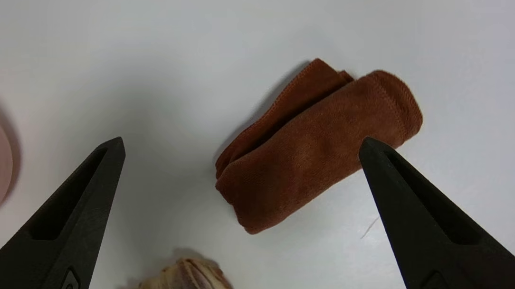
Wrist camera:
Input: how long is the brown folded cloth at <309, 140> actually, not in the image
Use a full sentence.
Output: The overall length of the brown folded cloth at <309, 140> works out to 15.3 cm.
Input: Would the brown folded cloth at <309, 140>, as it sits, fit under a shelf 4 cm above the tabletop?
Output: no
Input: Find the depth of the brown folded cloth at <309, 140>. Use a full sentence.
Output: The depth of the brown folded cloth at <309, 140> is 22.4 cm.
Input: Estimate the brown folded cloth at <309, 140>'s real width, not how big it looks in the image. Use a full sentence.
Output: A grasp on the brown folded cloth at <309, 140> requires a jaw opening of about 8.3 cm.
